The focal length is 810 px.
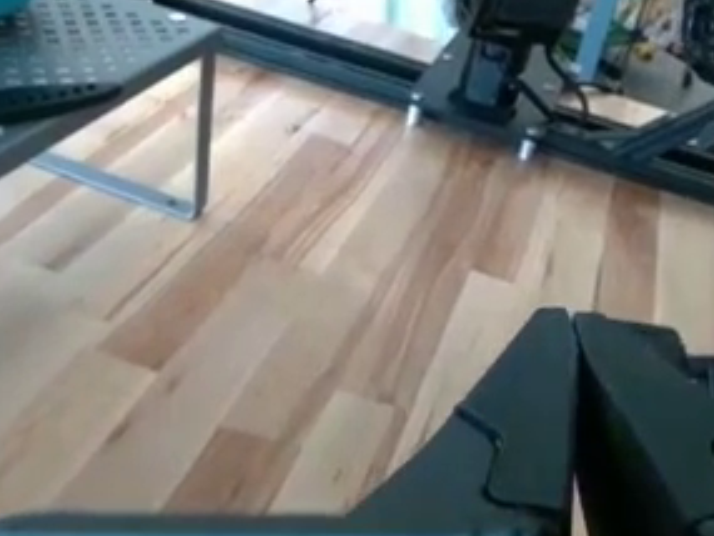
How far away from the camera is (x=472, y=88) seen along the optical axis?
27.88 inches

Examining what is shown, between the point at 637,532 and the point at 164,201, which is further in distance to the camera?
the point at 164,201

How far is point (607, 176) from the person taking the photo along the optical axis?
0.699 meters

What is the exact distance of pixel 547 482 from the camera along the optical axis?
6.3 centimetres

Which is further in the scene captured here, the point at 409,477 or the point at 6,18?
the point at 6,18

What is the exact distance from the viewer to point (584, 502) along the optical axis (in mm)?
91

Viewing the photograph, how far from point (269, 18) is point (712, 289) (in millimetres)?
497

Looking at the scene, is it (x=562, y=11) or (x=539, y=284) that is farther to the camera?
(x=562, y=11)

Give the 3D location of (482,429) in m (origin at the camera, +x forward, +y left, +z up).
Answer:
(0.072, -0.011, -0.014)

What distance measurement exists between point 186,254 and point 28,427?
153mm

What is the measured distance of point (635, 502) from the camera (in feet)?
0.233

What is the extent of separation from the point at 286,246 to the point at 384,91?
24.6 cm

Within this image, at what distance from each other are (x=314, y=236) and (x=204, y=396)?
0.530 feet

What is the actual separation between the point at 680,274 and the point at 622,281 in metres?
0.056

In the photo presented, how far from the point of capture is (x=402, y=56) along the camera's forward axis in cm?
78.8

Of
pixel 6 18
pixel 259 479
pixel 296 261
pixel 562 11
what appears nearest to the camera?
pixel 259 479

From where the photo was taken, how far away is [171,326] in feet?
1.589

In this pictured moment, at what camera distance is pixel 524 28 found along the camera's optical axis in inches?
26.29

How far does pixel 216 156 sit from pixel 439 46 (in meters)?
0.342

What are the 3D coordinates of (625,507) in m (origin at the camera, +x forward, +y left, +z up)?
(0.074, -0.025, -0.022)

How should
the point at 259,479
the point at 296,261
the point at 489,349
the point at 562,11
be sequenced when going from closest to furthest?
1. the point at 259,479
2. the point at 489,349
3. the point at 296,261
4. the point at 562,11

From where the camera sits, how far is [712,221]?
0.666 m

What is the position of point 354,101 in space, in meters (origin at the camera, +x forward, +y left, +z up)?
(0.742, 0.001, 0.152)
